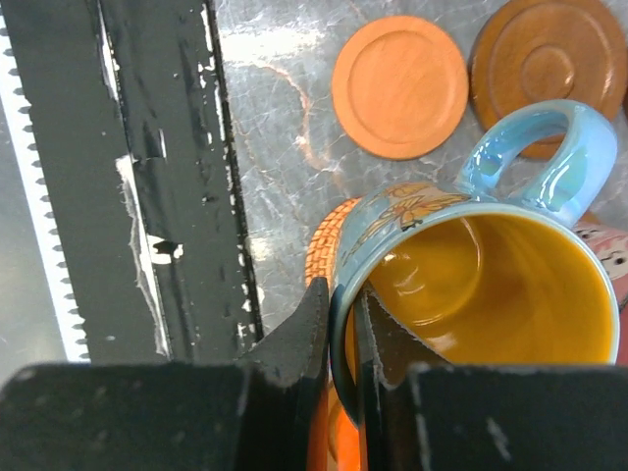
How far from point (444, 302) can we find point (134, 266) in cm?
20.7

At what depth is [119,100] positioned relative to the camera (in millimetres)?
270

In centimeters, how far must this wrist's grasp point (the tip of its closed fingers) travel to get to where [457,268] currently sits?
5.5

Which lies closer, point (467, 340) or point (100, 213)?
point (467, 340)

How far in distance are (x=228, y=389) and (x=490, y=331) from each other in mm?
152

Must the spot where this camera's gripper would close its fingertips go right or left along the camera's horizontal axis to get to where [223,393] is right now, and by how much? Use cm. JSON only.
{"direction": "left", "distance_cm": 1.8}

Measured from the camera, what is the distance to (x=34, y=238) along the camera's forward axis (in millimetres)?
286

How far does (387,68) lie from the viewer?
268 mm

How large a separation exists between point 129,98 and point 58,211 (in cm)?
8.5

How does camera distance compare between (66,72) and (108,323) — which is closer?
(66,72)

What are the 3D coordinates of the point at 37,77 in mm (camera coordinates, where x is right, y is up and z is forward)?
(-165, 95, 266)

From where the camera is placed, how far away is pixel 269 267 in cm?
29.7

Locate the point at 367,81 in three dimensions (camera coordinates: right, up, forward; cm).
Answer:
(3.5, 9.8, 26.9)

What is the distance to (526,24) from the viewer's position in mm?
262

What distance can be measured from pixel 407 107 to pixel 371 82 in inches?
1.12

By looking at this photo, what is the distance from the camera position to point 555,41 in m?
0.266

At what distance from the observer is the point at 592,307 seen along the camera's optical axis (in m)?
0.122

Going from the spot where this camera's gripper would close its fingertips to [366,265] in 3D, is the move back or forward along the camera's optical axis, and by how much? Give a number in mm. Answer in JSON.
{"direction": "back", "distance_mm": 38}

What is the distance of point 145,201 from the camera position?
0.284 m

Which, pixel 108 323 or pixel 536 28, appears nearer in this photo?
pixel 536 28

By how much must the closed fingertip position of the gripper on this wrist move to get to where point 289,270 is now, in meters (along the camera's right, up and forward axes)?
(-0.027, -0.007, 0.149)

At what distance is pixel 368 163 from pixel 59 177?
0.197 m

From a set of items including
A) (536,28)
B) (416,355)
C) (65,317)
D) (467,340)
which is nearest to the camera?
(416,355)

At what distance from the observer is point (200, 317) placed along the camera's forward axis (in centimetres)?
30.0

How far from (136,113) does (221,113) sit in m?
0.051

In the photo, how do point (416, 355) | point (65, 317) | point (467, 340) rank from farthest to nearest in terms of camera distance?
point (65, 317), point (467, 340), point (416, 355)

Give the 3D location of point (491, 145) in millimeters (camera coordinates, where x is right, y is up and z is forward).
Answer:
(60, 30, 138)
